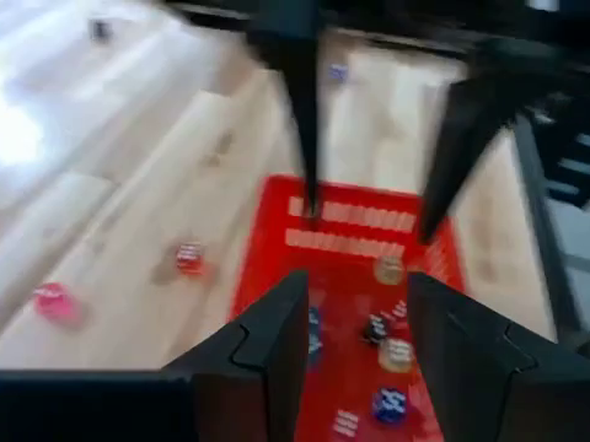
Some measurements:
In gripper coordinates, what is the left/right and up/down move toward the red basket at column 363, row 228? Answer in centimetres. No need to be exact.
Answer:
2 to the right, 4 down
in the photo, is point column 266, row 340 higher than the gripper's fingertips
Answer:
no
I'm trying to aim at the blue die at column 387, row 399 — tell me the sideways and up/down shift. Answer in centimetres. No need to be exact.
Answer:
2 to the right, 10 down
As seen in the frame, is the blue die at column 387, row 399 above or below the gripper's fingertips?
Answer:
below
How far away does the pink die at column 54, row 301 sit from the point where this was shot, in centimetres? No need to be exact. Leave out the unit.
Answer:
22
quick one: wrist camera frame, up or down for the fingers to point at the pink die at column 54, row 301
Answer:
down
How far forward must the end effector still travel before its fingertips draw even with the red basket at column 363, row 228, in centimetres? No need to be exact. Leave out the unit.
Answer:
14
